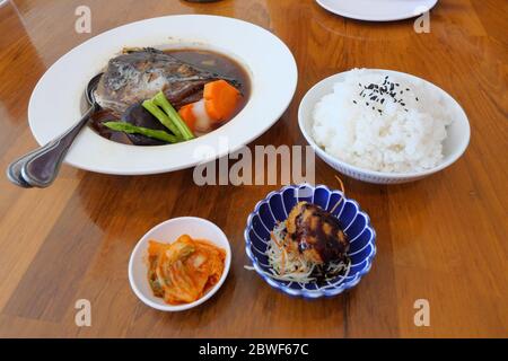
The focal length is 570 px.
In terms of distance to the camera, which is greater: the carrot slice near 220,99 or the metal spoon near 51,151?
carrot slice

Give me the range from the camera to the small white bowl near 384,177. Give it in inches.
16.7

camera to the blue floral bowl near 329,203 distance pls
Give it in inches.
16.9

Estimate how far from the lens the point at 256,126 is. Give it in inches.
18.3

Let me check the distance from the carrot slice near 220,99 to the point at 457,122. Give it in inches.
8.1

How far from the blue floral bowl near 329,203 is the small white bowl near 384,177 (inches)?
1.8

